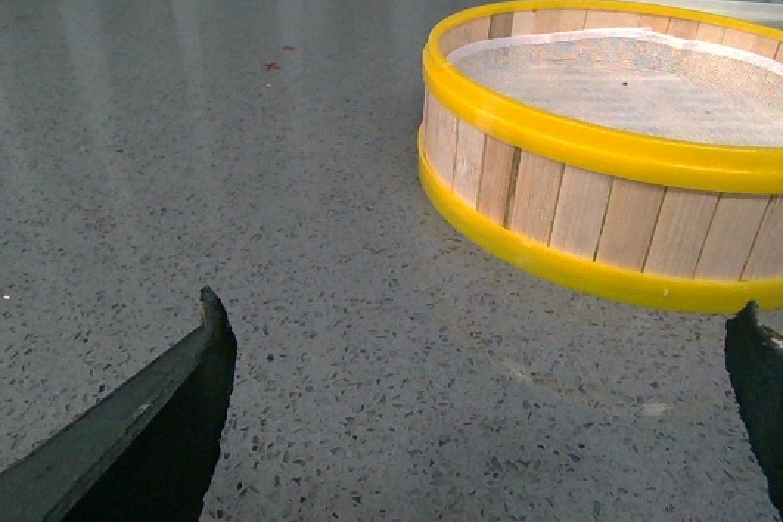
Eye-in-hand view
Q: is the gripper right of the yellow-rimmed wooden steamer basket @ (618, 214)
(Y/N)
A: N
Q: What forward distance along the gripper's axis separates the fingertips from the yellow-rimmed wooden steamer basket? Give it in m. Digits only.
A: 0.104
